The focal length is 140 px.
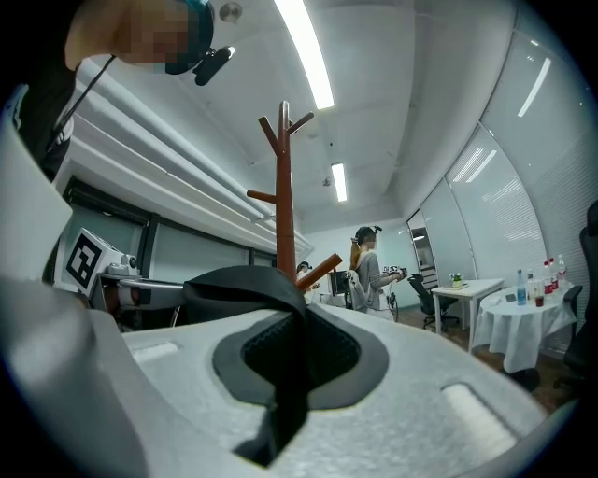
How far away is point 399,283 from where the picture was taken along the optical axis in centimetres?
331.1

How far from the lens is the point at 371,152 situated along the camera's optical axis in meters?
2.63

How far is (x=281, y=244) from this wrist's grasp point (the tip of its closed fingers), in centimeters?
14.5

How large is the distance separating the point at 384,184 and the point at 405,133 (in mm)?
1742

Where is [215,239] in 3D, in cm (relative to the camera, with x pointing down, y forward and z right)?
(5.7, 197.3, -132.5)

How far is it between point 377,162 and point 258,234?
316.6 cm

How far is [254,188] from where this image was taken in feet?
8.52

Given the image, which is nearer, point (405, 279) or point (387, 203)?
point (405, 279)

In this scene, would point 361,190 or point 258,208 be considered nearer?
point 258,208

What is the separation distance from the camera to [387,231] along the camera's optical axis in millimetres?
3830

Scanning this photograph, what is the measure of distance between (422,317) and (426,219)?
7.122 feet

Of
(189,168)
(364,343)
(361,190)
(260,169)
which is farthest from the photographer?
(361,190)

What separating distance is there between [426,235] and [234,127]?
4.76 meters

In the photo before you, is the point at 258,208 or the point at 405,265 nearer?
the point at 258,208

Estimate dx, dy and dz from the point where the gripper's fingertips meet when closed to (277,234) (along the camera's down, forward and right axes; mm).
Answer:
(-55, 149, -38)

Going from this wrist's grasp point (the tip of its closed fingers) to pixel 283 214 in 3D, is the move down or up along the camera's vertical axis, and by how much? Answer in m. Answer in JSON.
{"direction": "up", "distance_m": 0.094}

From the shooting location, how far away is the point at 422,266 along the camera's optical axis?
314.9 centimetres

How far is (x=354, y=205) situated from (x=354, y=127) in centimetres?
262.7

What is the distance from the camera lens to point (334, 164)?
222.2 cm

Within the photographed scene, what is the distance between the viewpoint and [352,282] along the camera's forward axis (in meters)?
1.22

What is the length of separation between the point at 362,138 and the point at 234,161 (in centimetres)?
239.8

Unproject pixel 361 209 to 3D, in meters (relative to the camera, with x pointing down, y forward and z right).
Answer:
(-0.843, 4.292, 1.912)

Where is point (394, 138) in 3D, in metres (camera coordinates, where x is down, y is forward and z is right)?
(-1.984, 2.227, 1.898)

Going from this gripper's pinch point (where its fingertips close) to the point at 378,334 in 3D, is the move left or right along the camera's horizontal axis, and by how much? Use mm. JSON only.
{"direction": "right", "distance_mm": 53}

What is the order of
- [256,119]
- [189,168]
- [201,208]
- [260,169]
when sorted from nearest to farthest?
[189,168], [201,208], [256,119], [260,169]

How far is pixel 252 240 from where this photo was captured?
2.36 meters

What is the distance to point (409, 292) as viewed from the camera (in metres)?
3.14
